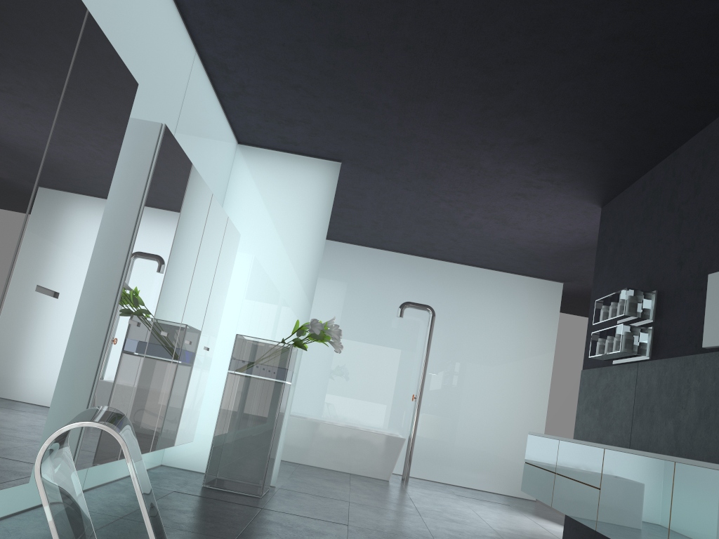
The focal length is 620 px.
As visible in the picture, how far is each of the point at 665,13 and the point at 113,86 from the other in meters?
3.36

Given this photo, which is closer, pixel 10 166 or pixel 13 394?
pixel 10 166

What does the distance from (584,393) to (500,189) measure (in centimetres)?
250

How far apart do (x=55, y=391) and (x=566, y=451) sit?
12.1 ft

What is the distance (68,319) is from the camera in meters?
3.22

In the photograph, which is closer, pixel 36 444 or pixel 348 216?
pixel 36 444

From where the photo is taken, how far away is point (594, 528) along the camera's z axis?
4.10 metres

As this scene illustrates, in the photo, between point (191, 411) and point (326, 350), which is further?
point (326, 350)

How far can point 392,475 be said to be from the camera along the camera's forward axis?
33.4 ft

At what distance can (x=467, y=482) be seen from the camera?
34.2 feet

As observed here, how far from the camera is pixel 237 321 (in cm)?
704

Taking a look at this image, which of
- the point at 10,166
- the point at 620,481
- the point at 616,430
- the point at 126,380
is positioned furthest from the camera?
the point at 616,430

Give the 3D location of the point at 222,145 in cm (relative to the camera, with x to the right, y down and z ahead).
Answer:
(-150, -151, 684)

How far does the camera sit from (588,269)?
995 cm

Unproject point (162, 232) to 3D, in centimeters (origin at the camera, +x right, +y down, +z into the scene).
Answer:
(-138, -35, 435)

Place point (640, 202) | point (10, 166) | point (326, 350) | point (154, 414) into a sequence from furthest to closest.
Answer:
1. point (326, 350)
2. point (640, 202)
3. point (154, 414)
4. point (10, 166)

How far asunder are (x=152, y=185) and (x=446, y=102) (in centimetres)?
281

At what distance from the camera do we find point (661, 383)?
506 centimetres

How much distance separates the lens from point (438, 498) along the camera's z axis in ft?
27.5

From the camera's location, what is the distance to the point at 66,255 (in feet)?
10.1

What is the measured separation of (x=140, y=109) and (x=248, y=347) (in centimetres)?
257

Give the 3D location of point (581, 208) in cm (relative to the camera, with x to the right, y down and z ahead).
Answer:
(266, -89, 746)

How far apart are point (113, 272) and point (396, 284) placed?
7509 millimetres
